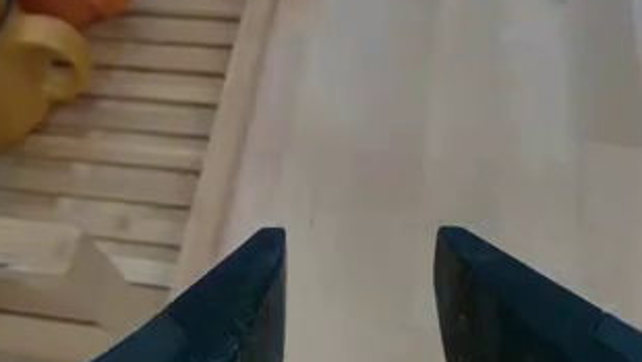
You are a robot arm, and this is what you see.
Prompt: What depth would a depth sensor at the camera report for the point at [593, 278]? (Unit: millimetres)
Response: 402 millimeters or so.

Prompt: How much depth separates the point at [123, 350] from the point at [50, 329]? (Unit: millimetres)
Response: Close to 316 millimeters.

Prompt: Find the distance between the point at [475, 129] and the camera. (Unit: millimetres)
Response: 457 millimeters.

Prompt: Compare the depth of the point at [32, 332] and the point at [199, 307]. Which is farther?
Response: It's the point at [32, 332].

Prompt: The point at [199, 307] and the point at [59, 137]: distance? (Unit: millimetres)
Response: Close to 429 millimeters.

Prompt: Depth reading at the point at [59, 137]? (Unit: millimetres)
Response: It's roughly 466 millimeters from the lens.

